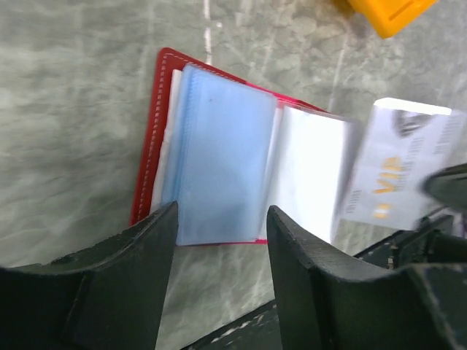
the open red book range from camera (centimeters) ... 14.8
